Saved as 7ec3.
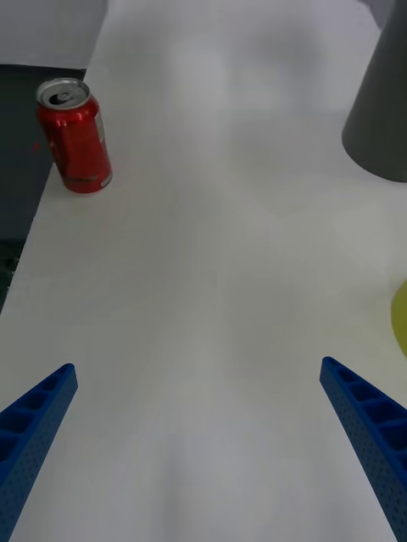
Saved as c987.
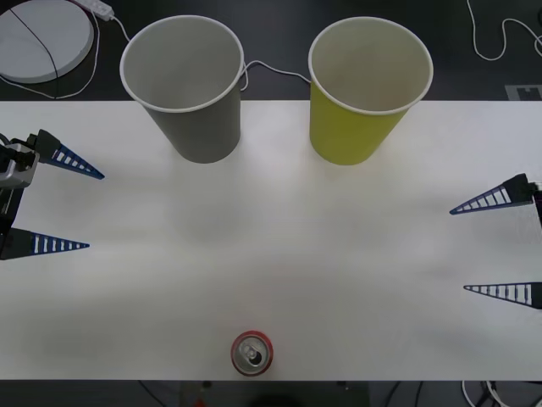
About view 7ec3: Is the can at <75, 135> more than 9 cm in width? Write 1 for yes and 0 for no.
0
